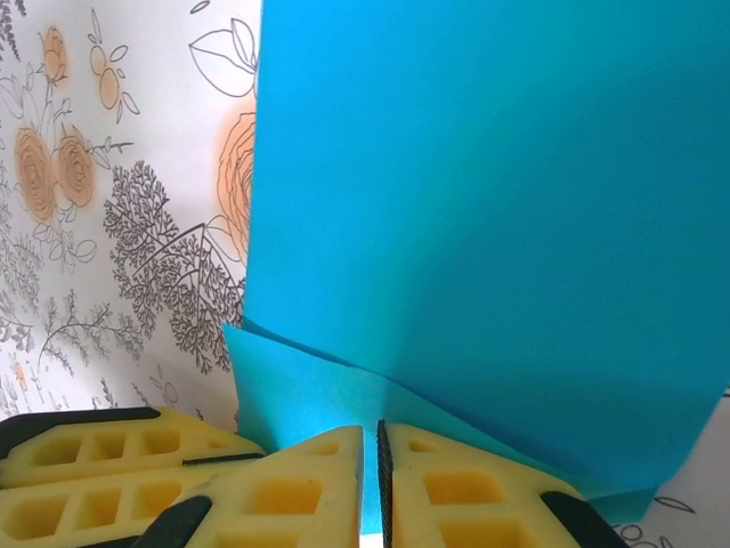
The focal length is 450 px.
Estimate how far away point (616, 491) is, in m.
0.072
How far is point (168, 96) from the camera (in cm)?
12.2
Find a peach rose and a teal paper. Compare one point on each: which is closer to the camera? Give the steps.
Peach rose: pixel (37, 182), depth ≈ 18.9 cm
Teal paper: pixel (491, 200), depth ≈ 7.4 cm
Depths: 7.4 < 18.9
Closer: teal paper
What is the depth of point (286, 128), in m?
0.098
